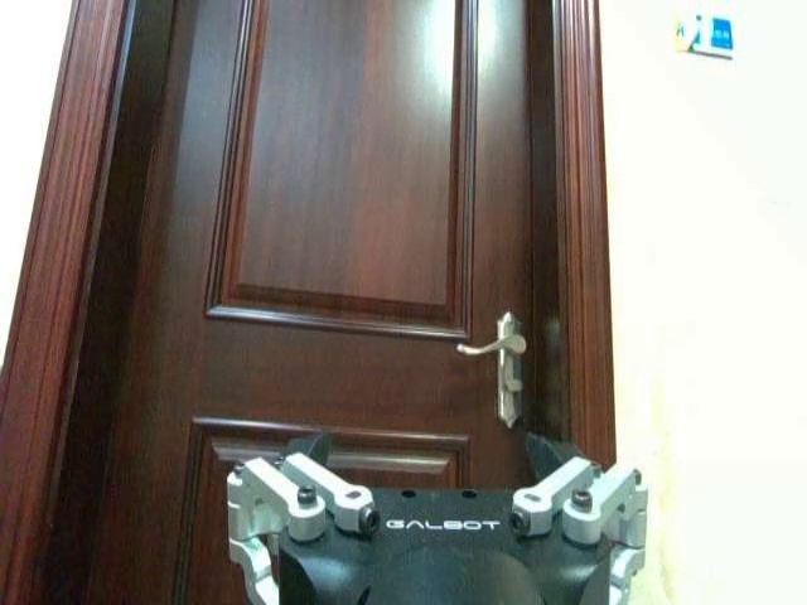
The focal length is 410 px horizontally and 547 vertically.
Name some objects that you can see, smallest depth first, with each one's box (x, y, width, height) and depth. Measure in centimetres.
brown wooden door: [90, 0, 442, 604]; 72.4 cm
blue white card: [676, 14, 58, 45]; 75.8 cm

